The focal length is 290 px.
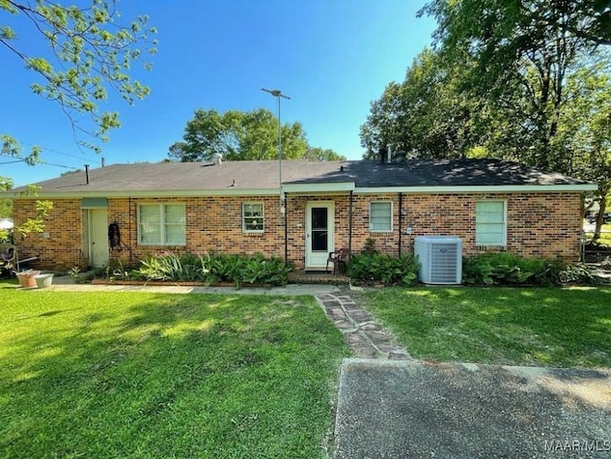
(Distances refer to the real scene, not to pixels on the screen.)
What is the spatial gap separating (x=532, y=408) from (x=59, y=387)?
189 inches

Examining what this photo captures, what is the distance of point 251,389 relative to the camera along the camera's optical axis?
2994 millimetres

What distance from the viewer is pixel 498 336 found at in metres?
4.31

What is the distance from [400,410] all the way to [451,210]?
7.31 metres

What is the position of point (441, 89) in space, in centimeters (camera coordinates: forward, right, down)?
(1609, 764, -788)

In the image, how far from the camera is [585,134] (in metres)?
12.8

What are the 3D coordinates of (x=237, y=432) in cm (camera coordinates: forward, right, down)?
(239, -57, 170)

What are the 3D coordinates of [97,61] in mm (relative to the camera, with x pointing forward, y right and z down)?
(5314, -3866, -3129)

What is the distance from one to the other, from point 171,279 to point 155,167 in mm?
6970

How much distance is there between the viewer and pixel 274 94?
7.18 metres

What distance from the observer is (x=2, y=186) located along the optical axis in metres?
4.70

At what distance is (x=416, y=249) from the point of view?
820 centimetres

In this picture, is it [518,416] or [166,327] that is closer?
[518,416]

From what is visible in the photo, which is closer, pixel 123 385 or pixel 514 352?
pixel 123 385

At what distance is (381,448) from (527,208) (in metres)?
8.94

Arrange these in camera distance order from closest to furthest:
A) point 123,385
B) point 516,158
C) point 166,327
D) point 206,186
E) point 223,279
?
point 123,385, point 166,327, point 223,279, point 206,186, point 516,158

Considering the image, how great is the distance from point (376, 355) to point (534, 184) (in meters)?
7.73

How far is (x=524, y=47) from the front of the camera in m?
9.29

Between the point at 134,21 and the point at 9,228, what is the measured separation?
7823 millimetres

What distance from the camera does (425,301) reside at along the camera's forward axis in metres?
6.05

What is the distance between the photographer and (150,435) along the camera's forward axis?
2.39 m

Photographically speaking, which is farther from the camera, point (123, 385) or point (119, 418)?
point (123, 385)

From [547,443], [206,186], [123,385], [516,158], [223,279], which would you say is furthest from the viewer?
[516,158]
